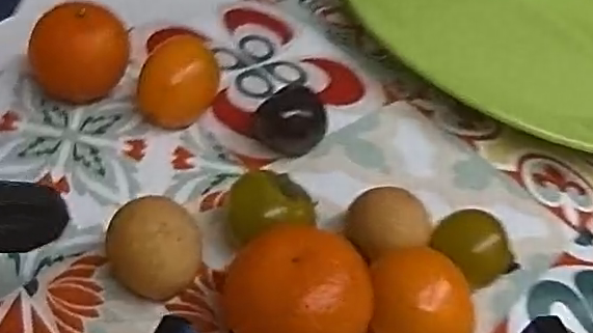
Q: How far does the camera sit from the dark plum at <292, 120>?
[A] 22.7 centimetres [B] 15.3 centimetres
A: A
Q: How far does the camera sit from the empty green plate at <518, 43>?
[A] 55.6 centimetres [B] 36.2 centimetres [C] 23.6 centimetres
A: B
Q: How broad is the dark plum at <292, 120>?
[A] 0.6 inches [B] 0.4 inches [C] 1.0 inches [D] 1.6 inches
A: C
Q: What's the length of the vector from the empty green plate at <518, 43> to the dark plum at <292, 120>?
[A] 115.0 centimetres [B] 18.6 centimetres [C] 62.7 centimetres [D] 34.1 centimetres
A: B
